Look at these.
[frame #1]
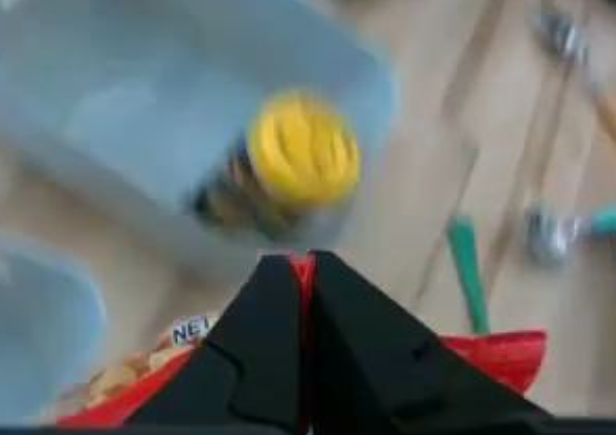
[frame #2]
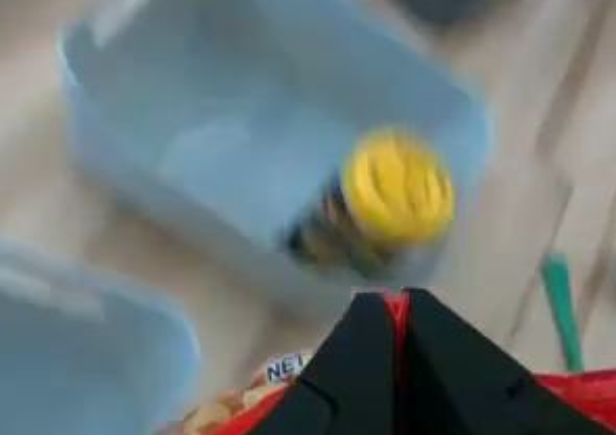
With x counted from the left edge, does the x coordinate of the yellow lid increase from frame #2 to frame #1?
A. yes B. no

B. no

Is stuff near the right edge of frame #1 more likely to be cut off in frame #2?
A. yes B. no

A. yes

